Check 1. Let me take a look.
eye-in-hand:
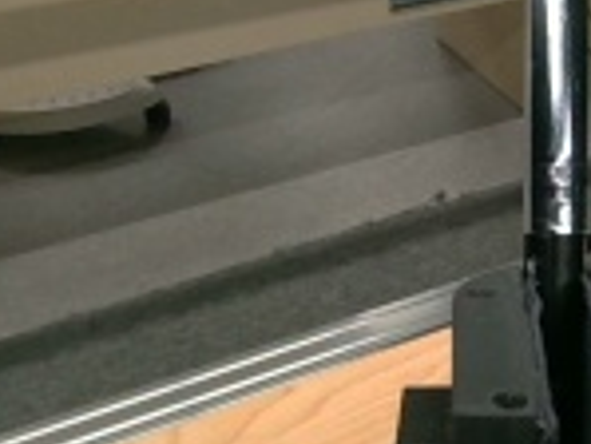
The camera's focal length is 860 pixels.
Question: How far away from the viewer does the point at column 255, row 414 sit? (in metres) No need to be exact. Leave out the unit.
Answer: 0.4

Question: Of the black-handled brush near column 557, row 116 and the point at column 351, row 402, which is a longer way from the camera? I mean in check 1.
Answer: point at column 351, row 402

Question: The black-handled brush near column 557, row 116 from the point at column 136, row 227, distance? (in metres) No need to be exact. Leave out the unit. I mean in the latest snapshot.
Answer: 1.6

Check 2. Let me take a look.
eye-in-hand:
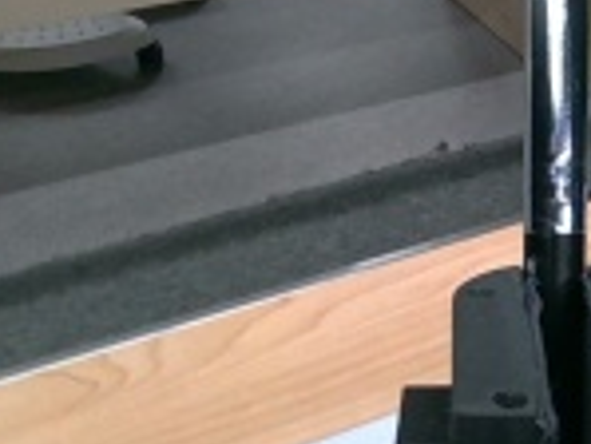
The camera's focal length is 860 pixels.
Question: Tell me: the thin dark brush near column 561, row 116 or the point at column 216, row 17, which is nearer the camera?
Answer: thin dark brush near column 561, row 116

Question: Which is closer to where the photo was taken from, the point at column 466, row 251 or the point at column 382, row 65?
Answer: point at column 466, row 251

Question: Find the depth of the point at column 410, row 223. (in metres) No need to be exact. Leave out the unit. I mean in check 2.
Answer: 1.4

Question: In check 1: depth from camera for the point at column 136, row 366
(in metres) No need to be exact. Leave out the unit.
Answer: 1.4

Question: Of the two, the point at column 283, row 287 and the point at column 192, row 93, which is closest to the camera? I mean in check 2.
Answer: point at column 283, row 287

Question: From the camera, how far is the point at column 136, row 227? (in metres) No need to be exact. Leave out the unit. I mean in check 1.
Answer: 1.6

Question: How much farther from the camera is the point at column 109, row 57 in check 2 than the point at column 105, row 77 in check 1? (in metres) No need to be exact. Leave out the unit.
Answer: 0.4

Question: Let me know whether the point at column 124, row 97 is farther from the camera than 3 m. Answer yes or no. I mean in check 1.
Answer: No

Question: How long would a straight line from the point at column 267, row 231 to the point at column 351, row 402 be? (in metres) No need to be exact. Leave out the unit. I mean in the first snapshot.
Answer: 1.2

